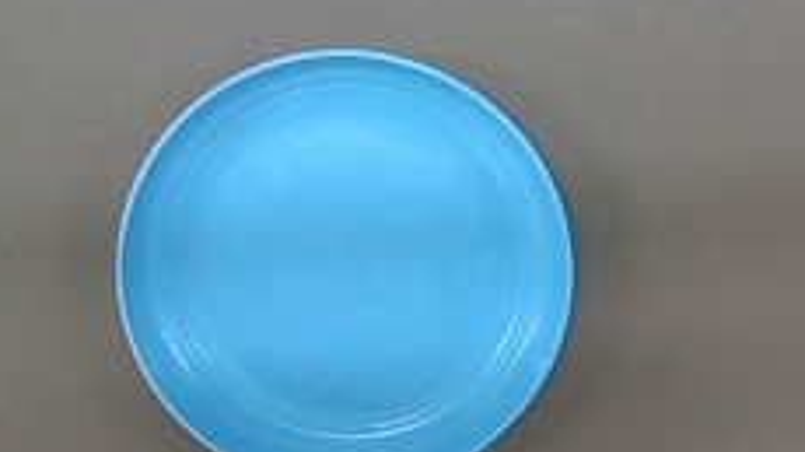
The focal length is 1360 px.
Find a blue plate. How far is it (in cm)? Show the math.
Position in the image: (348, 275)
Opposite edges: (117, 271), (575, 271)
Size in pixels = 575 - 117 = 458 px
Physical size ≈ 20.0 cm
Depth = focal length × physical size / size in pixels = 1360 × 20.0 / 458 = 59.4 cm
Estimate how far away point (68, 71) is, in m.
0.595
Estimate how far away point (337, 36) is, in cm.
59.7
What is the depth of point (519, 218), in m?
0.601
